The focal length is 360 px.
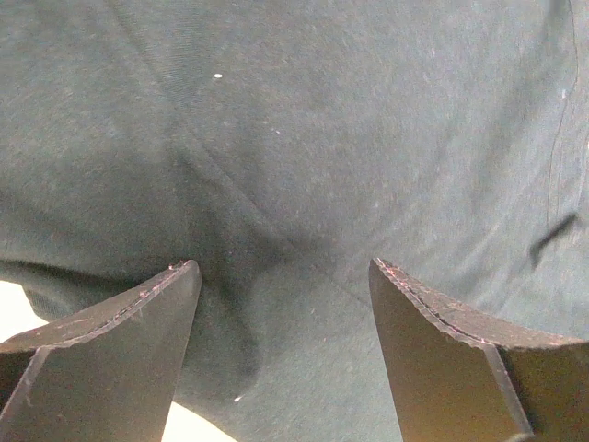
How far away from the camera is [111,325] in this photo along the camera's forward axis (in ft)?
0.268

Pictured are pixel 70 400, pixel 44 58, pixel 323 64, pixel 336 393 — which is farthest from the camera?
pixel 336 393

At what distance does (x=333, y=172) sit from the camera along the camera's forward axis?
0.147 metres

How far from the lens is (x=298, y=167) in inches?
5.52

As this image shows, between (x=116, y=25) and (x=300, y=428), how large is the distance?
192 millimetres

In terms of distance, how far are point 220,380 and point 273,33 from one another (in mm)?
141

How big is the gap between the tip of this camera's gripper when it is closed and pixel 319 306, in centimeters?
3.0

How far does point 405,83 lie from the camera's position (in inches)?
5.81

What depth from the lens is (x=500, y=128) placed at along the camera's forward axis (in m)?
0.186

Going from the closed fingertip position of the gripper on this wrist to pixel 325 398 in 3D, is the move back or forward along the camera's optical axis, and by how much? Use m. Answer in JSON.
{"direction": "forward", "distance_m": 0.033}

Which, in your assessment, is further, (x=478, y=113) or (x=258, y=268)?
(x=478, y=113)

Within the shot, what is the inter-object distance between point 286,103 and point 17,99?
0.268ft

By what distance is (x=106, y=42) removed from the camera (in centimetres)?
11.3

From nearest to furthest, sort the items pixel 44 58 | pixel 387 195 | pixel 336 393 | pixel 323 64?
pixel 44 58 < pixel 323 64 < pixel 387 195 < pixel 336 393

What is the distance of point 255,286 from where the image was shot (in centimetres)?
14.7

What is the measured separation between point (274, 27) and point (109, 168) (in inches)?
3.03

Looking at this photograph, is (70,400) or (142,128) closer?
(70,400)

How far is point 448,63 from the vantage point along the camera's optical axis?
0.527 feet

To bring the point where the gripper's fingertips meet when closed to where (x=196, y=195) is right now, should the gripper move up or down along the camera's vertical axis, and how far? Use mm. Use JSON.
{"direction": "up", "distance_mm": 27}

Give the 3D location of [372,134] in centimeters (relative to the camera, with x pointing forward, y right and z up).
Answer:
(14.9, 3.1, 3.8)

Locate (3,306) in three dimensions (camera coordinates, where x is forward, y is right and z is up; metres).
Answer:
(0.118, -0.098, -0.027)

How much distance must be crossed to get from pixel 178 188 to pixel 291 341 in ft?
0.276

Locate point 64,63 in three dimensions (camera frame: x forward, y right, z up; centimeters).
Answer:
(10.4, -6.8, 4.8)

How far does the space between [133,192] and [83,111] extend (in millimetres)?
28

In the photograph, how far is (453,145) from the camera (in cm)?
16.8

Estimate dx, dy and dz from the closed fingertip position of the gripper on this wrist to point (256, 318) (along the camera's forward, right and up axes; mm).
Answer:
(1, -11, -22)

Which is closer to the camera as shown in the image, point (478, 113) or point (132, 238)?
point (132, 238)
